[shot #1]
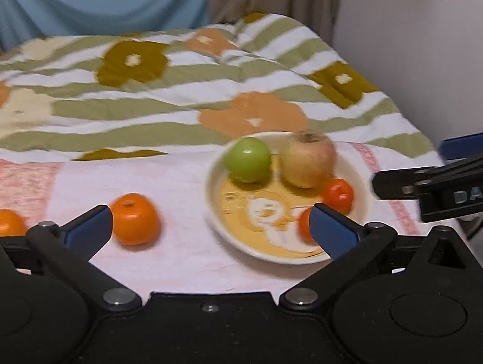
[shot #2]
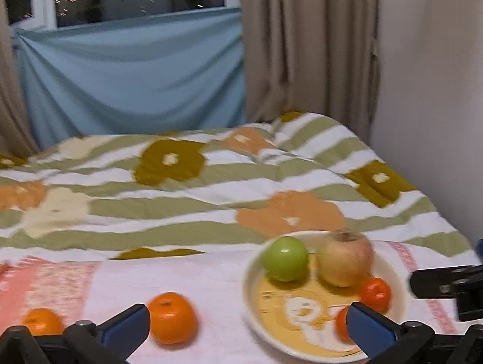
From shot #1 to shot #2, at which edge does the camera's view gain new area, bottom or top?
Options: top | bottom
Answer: top
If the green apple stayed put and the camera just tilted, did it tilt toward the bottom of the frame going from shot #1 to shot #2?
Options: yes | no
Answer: no
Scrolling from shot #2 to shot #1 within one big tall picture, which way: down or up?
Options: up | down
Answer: down
